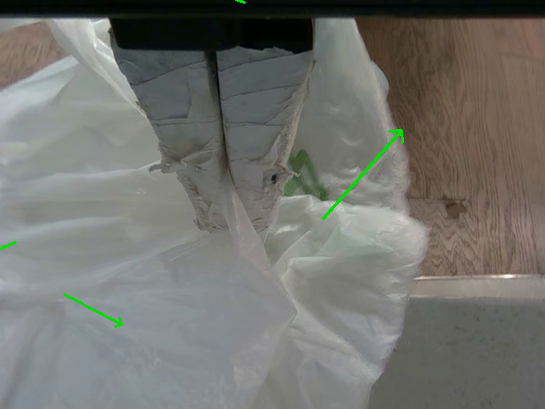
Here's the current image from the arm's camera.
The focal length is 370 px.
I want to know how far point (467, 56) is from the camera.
approximately 72.7 centimeters

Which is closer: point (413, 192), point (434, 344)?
point (434, 344)

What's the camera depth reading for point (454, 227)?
approximately 62.7 centimeters

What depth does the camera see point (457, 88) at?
approximately 70.0 centimeters

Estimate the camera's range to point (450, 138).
approximately 66.3 centimeters

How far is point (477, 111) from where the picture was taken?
approximately 69.6 centimeters

